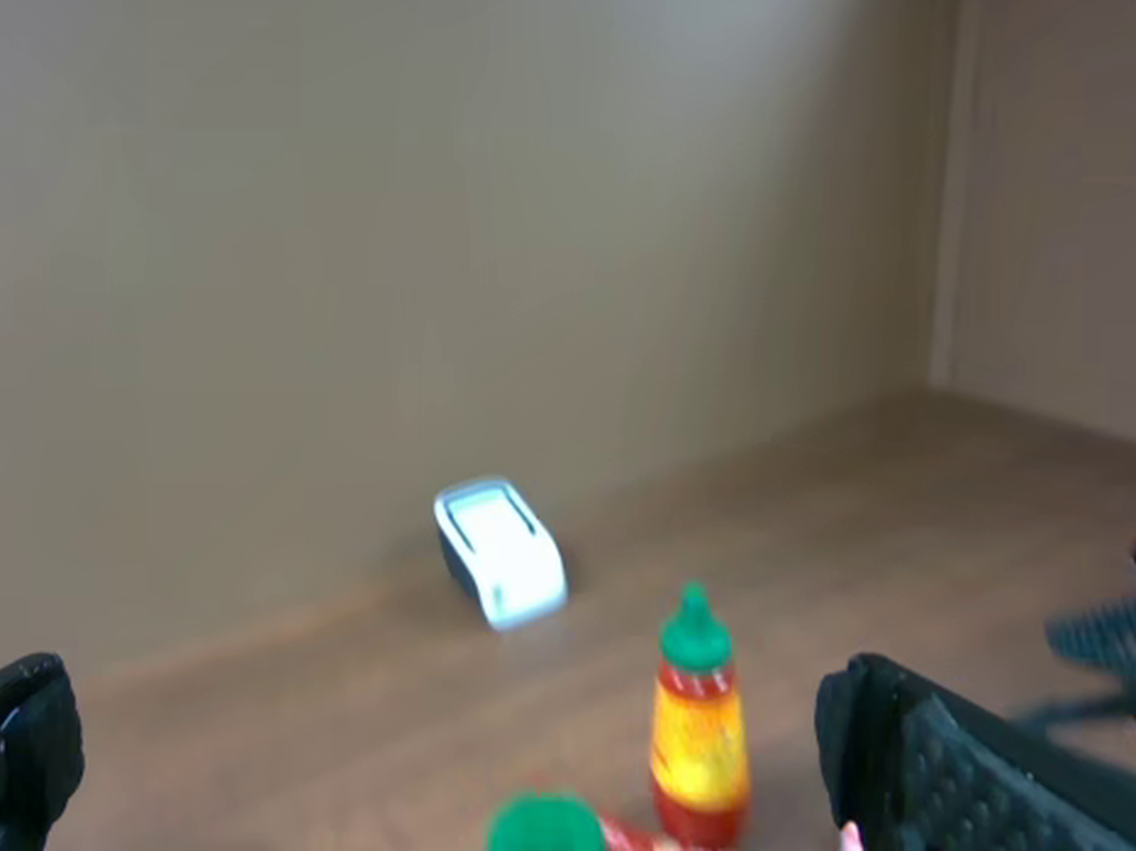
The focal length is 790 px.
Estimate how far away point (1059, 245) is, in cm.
92.9
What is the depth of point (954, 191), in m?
1.03
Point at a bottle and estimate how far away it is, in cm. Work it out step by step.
Position in the image: (698, 764)
Edge pixels: (654, 715), (739, 715)
Span in pixels = 739 - 654 = 85 px
Physical span ≈ 4.9 cm
Depth = focal length * physical span / span in pixels = 790 * 4.9 / 85 = 45.5 cm
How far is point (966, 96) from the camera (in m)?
0.98
